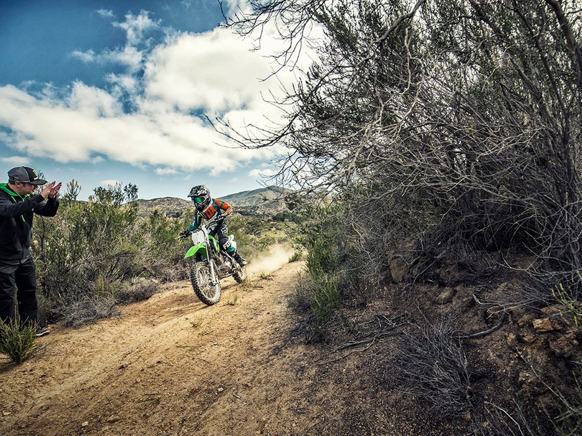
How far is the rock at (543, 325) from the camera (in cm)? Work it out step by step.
Edge pixels: (532, 325), (553, 325)
Real span ~ 14.6 cm
Apparent span = 553 - 532 = 21 px
Focal length ~ 260 px
Distance from the camera = focal length * real span / apparent span = 260 * 14.6 / 21 = 180.8 cm
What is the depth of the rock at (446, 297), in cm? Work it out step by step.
Edge pixels: (453, 288), (438, 304)
Real span ~ 24.0 cm
Apparent span = sqrt((453 - 438)**2 + (304 - 288)**2) = 22 px
Distance from the camera = focal length * real span / apparent span = 260 * 24.0 / 22 = 283.6 cm
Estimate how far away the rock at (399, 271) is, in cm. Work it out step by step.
Edge pixels: (398, 257), (398, 283)
Real span ~ 37.3 cm
Apparent span = 283 - 257 = 26 px
Distance from the camera = focal length * real span / apparent span = 260 * 37.3 / 26 = 373.0 cm
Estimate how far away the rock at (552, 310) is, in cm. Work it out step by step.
Edge pixels: (540, 310), (562, 309)
Real span ~ 15.6 cm
Apparent span = sqrt((562 - 540)**2 + (310 - 309)**2) = 22 px
Distance from the camera = focal length * real span / apparent span = 260 * 15.6 / 22 = 184.4 cm
